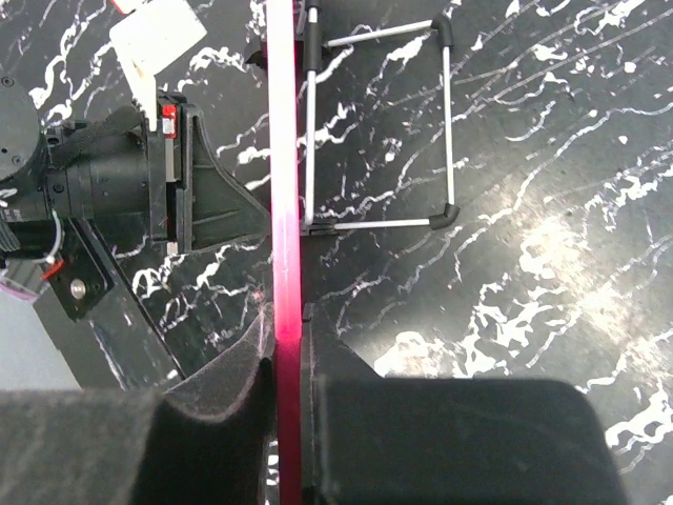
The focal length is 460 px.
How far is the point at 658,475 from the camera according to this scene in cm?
31.5

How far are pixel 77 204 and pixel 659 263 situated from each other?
381mm

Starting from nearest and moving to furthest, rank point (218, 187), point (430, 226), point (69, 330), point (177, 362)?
point (218, 187)
point (430, 226)
point (177, 362)
point (69, 330)

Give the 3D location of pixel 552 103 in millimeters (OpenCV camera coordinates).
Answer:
(155, -107, 332)

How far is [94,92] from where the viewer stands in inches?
18.56

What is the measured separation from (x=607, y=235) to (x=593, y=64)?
11.9 centimetres

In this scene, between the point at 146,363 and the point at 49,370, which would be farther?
the point at 49,370

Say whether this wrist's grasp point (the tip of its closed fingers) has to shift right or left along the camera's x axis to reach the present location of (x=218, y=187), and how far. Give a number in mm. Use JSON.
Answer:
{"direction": "left", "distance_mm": 69}

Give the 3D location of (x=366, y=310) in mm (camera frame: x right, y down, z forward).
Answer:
(24, 48, 380)

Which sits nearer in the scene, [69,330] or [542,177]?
[542,177]

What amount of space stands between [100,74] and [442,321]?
424 millimetres

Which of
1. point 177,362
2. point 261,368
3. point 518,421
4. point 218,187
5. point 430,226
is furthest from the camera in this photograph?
point 177,362

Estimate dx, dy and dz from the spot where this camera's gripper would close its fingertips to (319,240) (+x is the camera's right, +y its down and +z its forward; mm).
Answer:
(-1, -29, 244)

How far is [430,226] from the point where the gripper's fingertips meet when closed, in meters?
0.234

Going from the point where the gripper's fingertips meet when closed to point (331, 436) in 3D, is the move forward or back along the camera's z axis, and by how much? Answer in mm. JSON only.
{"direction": "back", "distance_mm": 115}

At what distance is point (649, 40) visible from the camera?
0.313 m

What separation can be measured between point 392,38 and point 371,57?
2.1 centimetres

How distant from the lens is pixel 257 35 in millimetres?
407

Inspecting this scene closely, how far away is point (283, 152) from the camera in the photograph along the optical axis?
11.2 centimetres

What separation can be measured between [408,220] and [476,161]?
2.65 inches

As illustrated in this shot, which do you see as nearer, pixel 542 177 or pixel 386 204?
pixel 542 177

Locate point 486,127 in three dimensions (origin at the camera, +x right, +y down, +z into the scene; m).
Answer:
(0.112, -0.094, 0.347)

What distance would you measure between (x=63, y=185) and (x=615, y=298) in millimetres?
368

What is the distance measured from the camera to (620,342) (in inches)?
12.64

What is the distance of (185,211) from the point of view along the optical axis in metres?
0.301

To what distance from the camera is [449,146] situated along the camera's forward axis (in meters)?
0.351

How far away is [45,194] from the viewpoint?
260 mm
